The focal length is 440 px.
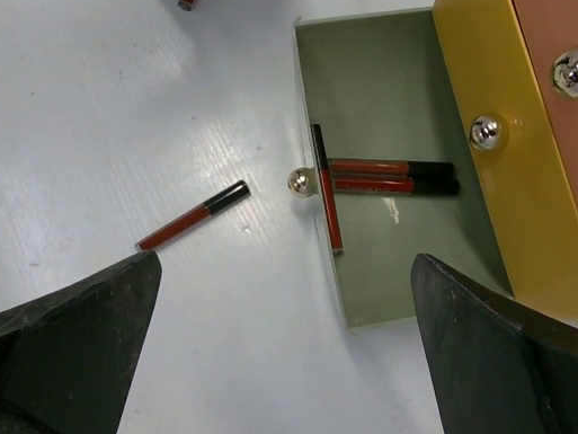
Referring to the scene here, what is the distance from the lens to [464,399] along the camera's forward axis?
10.2cm

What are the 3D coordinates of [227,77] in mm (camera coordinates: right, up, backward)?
(-55, 125, -393)

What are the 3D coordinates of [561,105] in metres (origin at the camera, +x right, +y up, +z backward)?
(0.131, 0.053, -0.205)

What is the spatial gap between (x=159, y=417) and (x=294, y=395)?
10.8cm

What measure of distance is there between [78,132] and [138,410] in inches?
9.30

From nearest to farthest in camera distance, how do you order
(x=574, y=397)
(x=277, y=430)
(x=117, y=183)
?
1. (x=574, y=397)
2. (x=277, y=430)
3. (x=117, y=183)

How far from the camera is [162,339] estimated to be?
1.186 feet

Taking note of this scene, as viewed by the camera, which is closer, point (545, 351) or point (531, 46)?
point (545, 351)

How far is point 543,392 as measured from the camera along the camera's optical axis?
69mm

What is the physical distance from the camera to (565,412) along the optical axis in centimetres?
6.4

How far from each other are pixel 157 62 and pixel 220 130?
3.35 inches

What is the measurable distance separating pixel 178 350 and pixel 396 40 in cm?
29.5

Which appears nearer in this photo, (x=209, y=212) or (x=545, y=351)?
(x=545, y=351)

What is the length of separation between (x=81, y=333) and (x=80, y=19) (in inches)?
15.20

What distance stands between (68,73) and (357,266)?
0.990ft

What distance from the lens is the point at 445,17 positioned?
286 mm

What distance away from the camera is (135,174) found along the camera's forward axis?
379mm

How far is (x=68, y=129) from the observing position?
0.383 m

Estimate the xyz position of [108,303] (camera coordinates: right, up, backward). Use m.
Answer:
(-0.046, -0.022, -0.114)

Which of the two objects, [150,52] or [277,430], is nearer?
[277,430]

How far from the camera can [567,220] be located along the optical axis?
218 millimetres

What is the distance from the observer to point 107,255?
14.55 inches

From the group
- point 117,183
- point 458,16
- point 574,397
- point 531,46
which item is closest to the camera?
point 574,397
